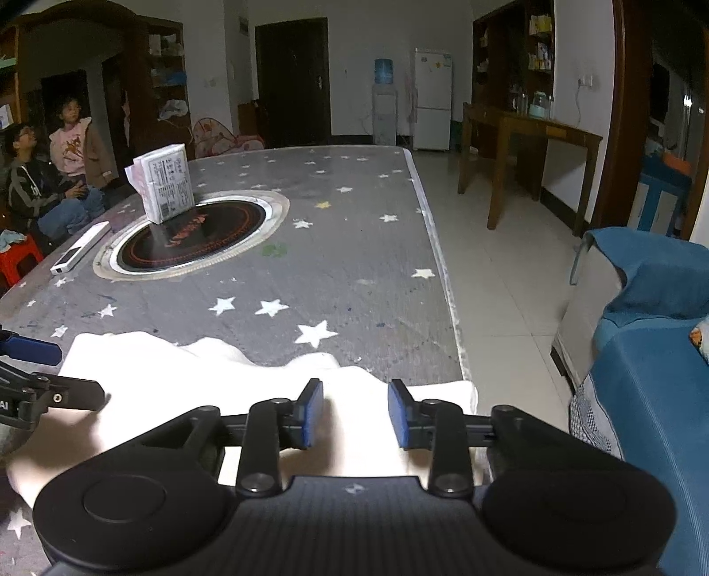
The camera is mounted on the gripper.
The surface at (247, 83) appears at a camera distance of 358 centimetres.
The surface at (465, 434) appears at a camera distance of 7 centimetres.
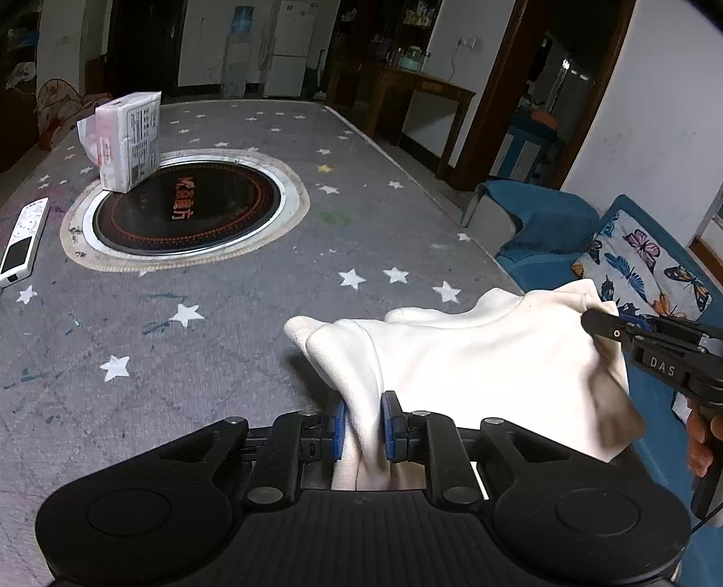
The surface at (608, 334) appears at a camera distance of 20 centimetres.
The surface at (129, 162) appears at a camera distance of 31 centimetres.
